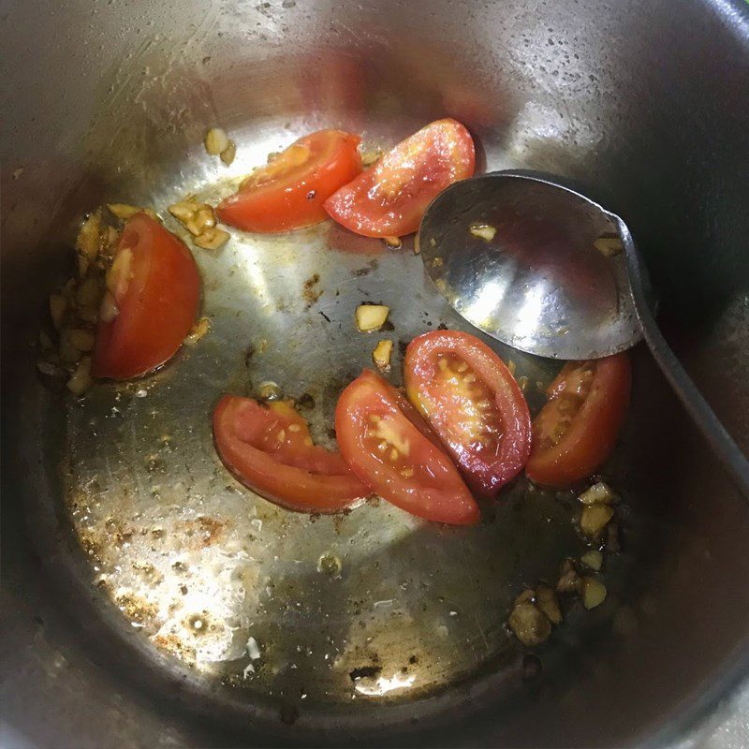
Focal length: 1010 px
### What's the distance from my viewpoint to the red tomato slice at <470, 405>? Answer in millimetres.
342 mm

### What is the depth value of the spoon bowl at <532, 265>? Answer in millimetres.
343 mm

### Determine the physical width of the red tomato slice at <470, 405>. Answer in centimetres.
3.1 cm

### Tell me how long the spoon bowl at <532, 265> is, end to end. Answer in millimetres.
84 mm

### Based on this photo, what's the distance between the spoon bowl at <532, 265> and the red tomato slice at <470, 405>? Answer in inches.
2.1 in

